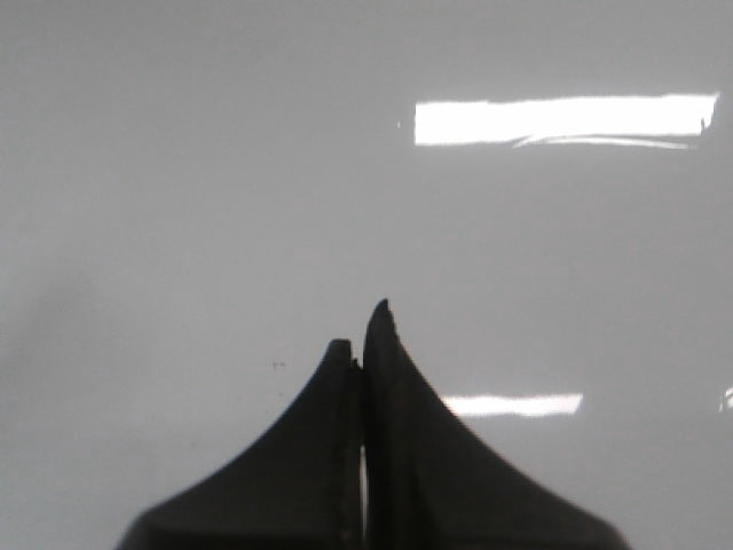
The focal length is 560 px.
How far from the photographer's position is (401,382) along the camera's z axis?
0.314ft

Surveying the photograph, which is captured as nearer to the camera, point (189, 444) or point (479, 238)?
point (189, 444)

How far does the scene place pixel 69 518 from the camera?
1.324ft

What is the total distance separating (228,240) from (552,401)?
0.938ft

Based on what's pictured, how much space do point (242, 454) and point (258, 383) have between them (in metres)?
0.371

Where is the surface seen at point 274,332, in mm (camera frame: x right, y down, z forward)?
(-74, 66, 445)

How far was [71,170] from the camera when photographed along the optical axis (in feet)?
1.550

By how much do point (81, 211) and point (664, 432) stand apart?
48.9 centimetres

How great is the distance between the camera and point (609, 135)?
0.486m

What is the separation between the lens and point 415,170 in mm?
477

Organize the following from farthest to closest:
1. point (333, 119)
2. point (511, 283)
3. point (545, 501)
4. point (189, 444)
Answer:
point (333, 119) > point (511, 283) > point (189, 444) > point (545, 501)

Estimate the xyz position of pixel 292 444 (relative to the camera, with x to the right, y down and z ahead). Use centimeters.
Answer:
(-1.0, 2.7, 7.8)

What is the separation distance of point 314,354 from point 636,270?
0.267 m

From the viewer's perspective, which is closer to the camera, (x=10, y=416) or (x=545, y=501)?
(x=545, y=501)

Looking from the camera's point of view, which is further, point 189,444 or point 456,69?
point 456,69

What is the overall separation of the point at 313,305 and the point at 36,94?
302 millimetres

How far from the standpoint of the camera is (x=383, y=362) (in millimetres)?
103

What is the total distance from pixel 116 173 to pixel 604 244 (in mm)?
408

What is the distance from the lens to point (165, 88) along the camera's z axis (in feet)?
1.618

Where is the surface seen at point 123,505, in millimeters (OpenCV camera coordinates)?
(-175, 184, 406)

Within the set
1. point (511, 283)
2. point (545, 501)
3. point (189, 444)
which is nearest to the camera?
point (545, 501)

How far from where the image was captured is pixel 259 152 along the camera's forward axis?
480mm

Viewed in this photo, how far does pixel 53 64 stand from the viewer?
19.44 inches
